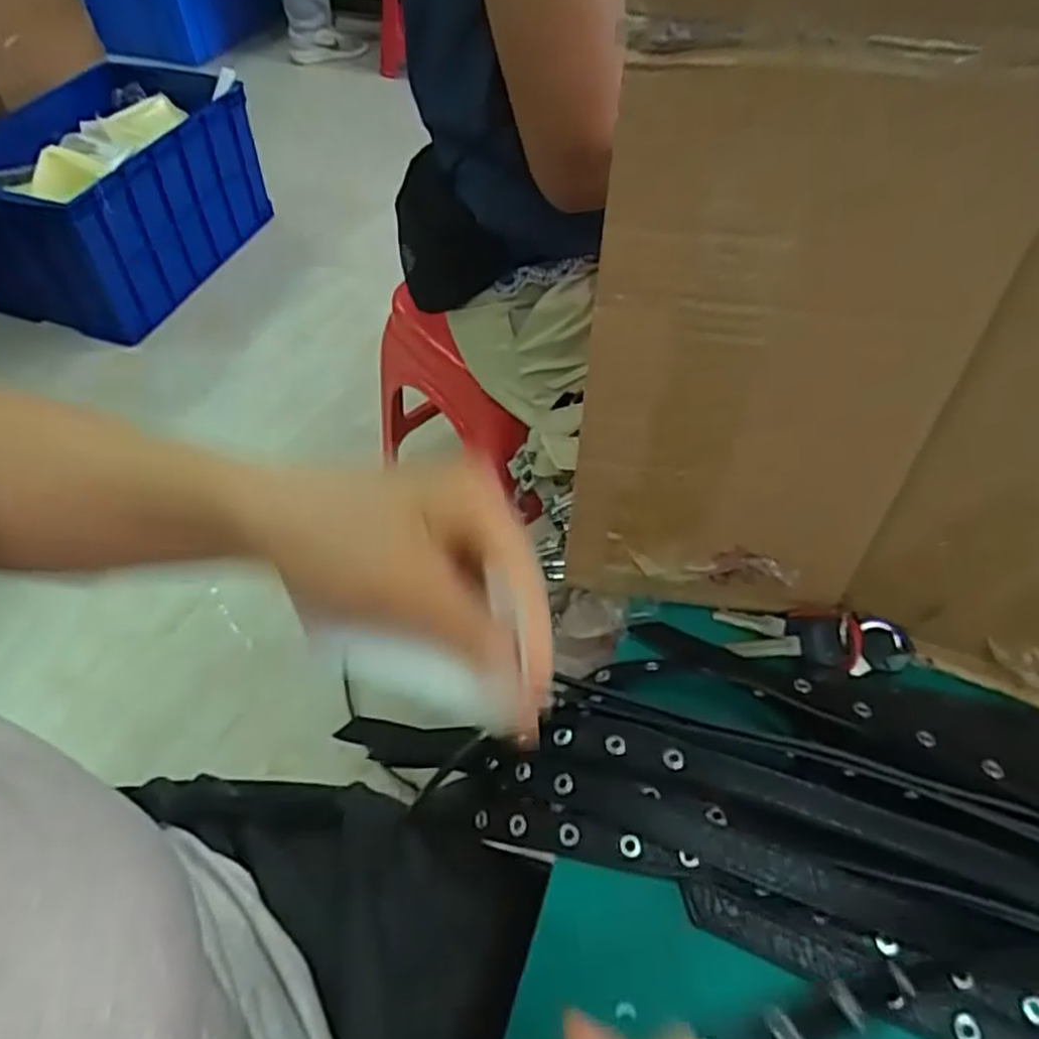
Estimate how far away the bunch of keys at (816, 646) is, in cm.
44.1
